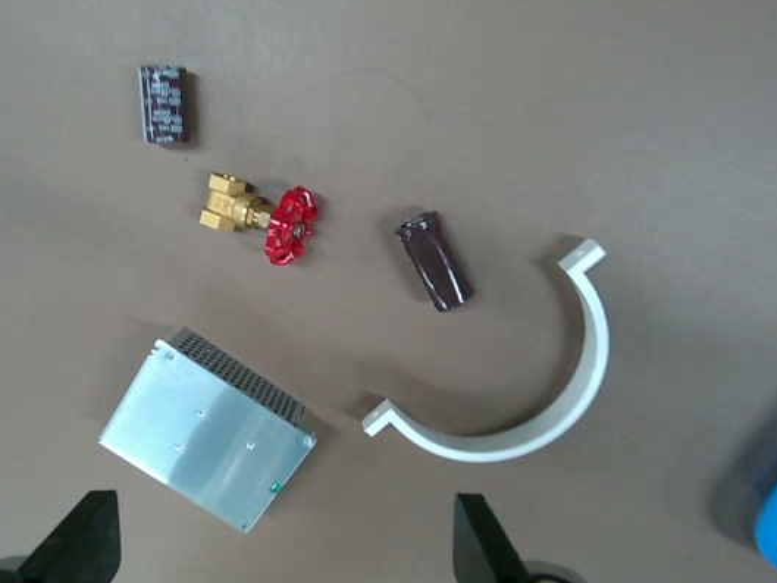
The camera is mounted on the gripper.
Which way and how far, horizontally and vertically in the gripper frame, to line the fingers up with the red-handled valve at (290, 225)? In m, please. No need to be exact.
0.01 m to the left, 0.10 m up
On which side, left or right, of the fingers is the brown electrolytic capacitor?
Right
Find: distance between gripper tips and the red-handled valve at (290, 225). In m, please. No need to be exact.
0.22 m
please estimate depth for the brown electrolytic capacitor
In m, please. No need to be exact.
0.37 m
